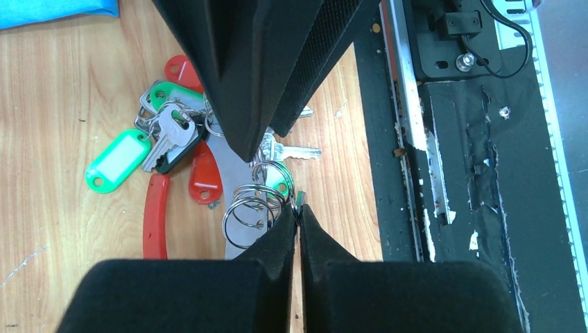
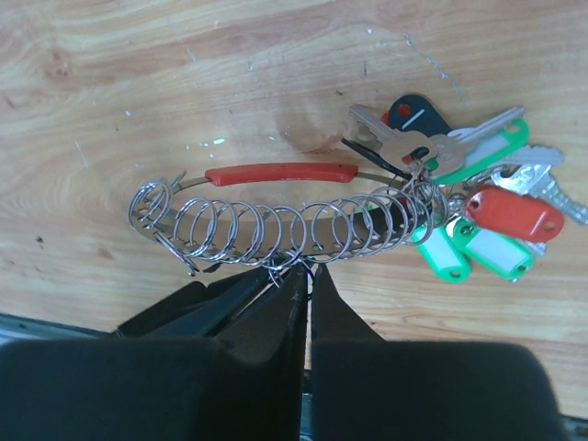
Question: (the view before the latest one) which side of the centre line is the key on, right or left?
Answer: left

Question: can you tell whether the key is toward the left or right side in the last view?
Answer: right

